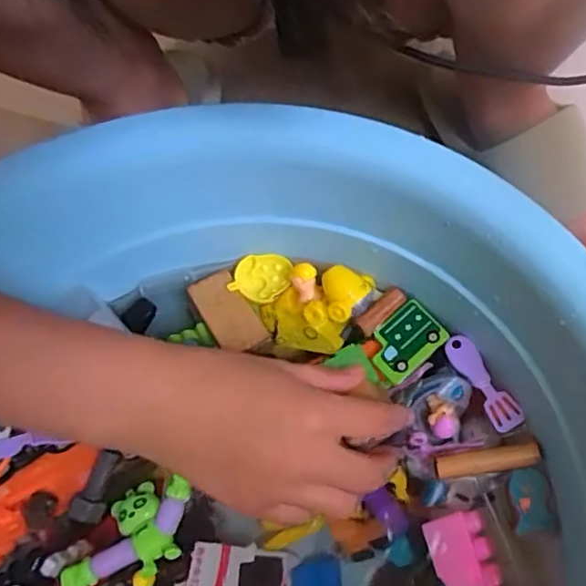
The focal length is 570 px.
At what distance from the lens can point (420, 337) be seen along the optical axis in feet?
1.161

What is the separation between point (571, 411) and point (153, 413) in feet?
0.679

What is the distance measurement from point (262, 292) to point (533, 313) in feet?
0.609

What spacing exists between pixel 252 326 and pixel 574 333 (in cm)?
20.1

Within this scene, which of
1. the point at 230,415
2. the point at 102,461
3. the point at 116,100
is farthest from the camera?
the point at 116,100

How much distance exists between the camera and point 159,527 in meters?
0.339

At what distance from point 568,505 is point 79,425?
0.822ft

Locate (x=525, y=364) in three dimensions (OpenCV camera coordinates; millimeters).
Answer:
(132, 41, 303)

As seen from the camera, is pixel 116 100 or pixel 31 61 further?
pixel 116 100

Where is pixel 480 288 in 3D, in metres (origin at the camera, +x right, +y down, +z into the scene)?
(0.107, -0.002, 0.311)

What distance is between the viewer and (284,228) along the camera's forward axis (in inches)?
14.99

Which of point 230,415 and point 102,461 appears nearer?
point 230,415

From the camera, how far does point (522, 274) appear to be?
0.277m

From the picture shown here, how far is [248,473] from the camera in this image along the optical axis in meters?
0.285

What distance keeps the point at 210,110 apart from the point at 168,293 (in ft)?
0.398

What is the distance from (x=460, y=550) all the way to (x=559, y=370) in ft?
0.379

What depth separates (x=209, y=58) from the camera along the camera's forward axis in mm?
567

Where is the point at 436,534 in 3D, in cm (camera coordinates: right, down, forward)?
(8.2, 13.8, 30.4)

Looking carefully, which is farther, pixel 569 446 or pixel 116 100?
pixel 116 100

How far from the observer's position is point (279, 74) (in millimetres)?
569

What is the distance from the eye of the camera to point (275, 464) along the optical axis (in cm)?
27.8

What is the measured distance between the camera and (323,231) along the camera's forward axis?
368mm

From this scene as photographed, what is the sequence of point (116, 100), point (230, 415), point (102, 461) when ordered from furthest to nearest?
point (116, 100) → point (102, 461) → point (230, 415)
